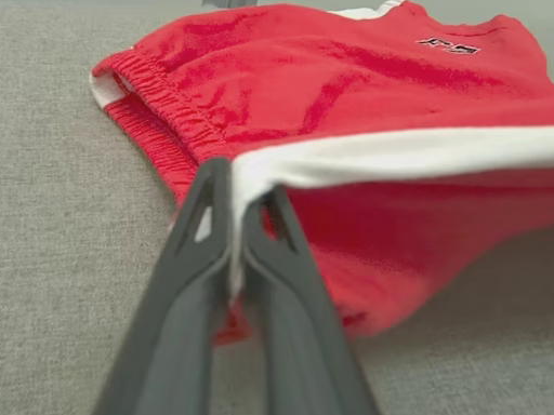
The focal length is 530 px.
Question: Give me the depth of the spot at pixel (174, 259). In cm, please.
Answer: 7.9 cm.

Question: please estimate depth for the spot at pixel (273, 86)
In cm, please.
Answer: 24.3 cm.

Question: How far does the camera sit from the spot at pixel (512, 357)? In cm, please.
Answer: 19.6 cm.

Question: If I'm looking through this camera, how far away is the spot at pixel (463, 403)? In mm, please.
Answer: 180 mm.

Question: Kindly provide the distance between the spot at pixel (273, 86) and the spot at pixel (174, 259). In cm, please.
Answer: 17.6 cm.

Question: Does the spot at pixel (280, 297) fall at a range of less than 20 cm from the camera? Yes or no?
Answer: Yes.

